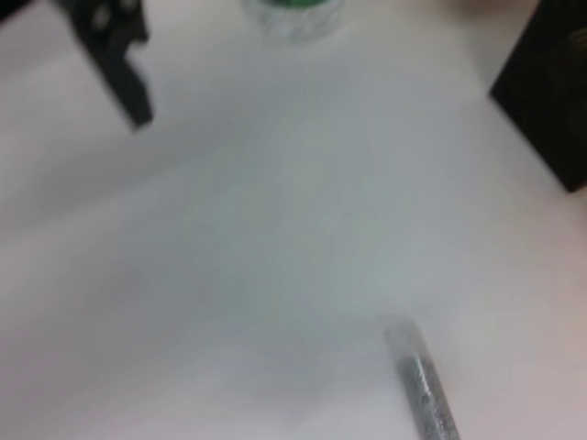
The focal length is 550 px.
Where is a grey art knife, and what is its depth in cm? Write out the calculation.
Position in the image: (422, 385)
Endpoints: (404, 388), (438, 376)
Span in the image = √((438 − 404)² + (388 − 376)²) = 36 px
Real span ≈ 1.6 cm
Depth = focal length × real span / span in the image = 550 × 1.6 / 36 = 24.4 cm
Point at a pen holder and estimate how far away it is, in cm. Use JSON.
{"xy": [550, 111], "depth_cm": 27.0}
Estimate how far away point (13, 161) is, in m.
0.29
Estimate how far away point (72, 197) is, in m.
0.28
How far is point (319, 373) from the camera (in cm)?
25.2
